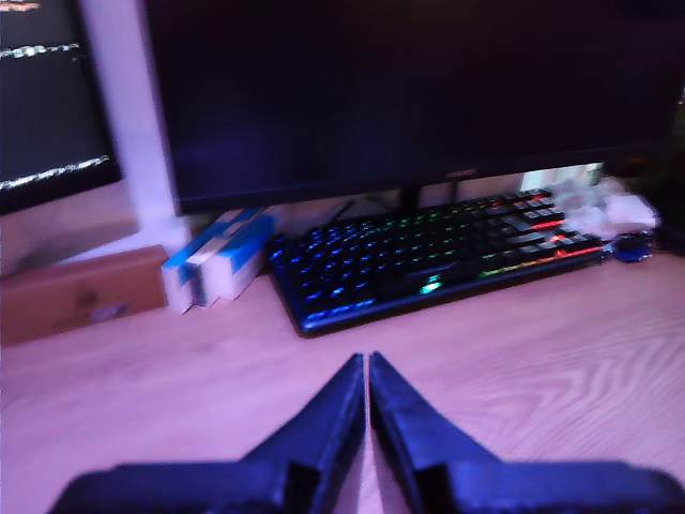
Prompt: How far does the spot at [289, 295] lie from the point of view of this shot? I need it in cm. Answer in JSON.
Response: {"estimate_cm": 45.0}

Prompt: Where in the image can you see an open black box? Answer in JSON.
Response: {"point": null}

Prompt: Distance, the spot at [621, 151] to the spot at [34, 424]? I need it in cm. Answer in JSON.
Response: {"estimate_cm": 62.8}

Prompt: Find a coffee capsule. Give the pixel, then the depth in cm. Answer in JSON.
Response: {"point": null, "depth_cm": null}

